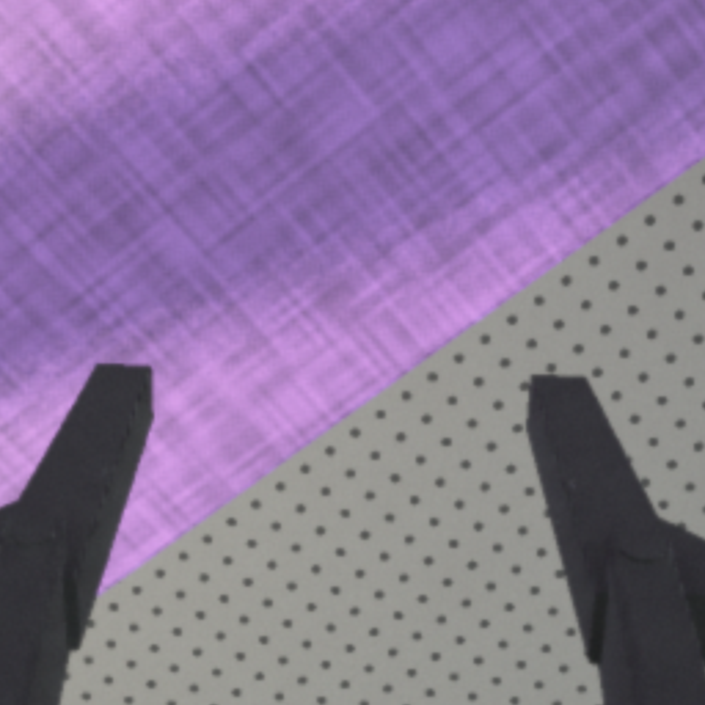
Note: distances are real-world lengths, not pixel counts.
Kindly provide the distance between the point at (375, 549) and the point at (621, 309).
1 foot
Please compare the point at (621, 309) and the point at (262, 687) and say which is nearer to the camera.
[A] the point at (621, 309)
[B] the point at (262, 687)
[A]
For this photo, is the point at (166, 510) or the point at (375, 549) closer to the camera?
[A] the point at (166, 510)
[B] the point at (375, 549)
[A]
